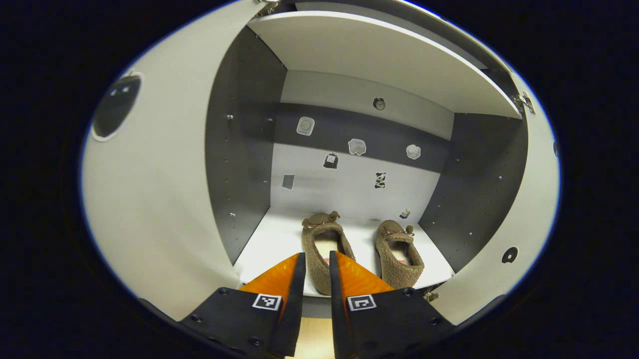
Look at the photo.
Q: Between pixel [390, 237] and pixel [324, 110], which is further from where the shot was taken?
A: pixel [324, 110]
Q: Which is farther out, pixel [394, 243] or pixel [374, 190]?
A: pixel [374, 190]
Q: What's the depth to pixel [284, 180]? Report lengths in cm.
A: approximately 42.9 centimeters
Q: Work out how far pixel [324, 110] is from the bottom shelf at pixel [260, 246]. Report lengths in cm.
A: approximately 38.9 centimeters
Q: Depth of the bottom shelf at pixel [260, 246] from the viewer? Report lengths in cm.
A: approximately 30.9 centimeters
